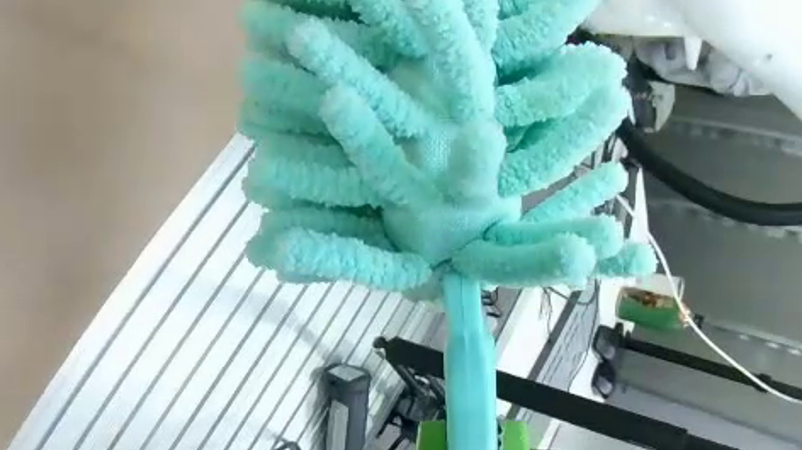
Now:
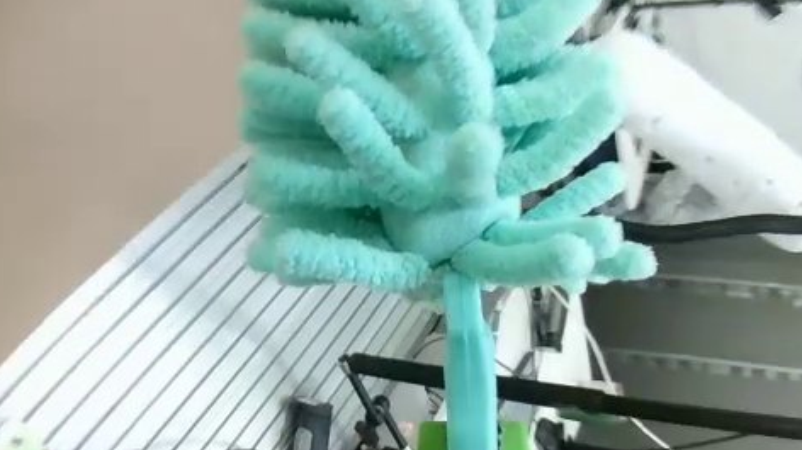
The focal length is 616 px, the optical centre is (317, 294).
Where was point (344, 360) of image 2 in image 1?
[380, 346]
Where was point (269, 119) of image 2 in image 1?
moved
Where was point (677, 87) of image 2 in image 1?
[795, 15]
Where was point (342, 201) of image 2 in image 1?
moved
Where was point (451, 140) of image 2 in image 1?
moved
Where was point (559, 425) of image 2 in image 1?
[618, 327]
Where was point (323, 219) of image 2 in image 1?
moved
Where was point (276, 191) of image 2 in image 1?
moved
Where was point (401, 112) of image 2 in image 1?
moved
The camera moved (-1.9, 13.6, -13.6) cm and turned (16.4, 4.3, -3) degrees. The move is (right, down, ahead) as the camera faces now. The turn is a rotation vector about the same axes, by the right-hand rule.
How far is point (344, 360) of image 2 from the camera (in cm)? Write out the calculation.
In image 1: (380, 346)
Lens distortion: small
Corrected for the turn = (380, 346) rotated by (-16.4, -4.3, 3) degrees = (328, 535)
Disparity in y = 535 − 360 = 175 px
Pixels from centre = 535 − 294 = 241 px
Depth = (focal length × move down − pixels from centre × move ahead) ÷ disparity = (616 × 13.6 − 241 × (-13.6)) ÷ 175 = (8377.6 − (-3277.6)) ÷ 175 = 11655.2 ÷ 175 = 66.6 cm
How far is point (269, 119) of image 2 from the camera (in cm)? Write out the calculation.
In image 1: it moved, so can't triangulate
Depth by eye ≈ 12.4 cm
